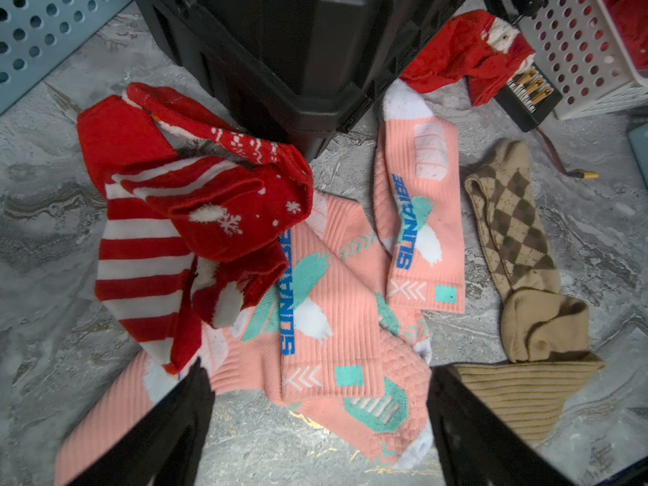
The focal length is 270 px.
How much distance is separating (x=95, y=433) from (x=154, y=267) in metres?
0.106

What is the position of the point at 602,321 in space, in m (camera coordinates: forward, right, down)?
(0.315, 0.316, 0.083)

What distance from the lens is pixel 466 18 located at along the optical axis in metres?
0.296

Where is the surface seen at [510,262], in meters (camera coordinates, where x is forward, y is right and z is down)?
(0.290, 0.197, 0.019)

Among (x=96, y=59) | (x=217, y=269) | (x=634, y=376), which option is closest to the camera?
(x=217, y=269)

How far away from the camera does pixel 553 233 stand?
0.322 meters

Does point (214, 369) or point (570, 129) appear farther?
point (570, 129)

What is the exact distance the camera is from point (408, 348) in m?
0.236

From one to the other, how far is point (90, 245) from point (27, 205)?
0.055m

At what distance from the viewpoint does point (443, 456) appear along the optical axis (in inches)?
3.50

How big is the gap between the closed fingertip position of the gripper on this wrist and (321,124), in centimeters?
13.0

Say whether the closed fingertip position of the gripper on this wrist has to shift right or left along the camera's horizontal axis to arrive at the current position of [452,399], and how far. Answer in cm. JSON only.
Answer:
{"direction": "right", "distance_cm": 3.8}

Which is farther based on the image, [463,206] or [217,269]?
[463,206]

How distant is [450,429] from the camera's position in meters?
0.085

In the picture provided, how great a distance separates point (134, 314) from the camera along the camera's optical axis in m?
0.194

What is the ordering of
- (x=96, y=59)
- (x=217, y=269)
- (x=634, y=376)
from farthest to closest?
(x=634, y=376)
(x=96, y=59)
(x=217, y=269)

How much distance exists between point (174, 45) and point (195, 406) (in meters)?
0.268

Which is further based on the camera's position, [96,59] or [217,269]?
[96,59]

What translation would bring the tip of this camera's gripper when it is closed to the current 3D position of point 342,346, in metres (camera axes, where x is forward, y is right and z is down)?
(0.123, 0.015, 0.031)

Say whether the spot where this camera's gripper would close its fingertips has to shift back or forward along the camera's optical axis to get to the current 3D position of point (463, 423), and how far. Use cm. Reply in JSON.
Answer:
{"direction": "back", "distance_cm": 2.1}

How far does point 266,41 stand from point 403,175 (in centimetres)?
17.5

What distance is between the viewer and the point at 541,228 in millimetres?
304

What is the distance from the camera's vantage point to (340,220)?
0.833ft

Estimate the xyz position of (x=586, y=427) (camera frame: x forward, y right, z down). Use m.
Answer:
(0.287, 0.267, 0.176)

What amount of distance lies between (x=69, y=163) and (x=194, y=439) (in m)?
0.249

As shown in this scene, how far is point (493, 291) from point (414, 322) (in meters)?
0.103

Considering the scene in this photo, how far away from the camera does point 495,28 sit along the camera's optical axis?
0.302m
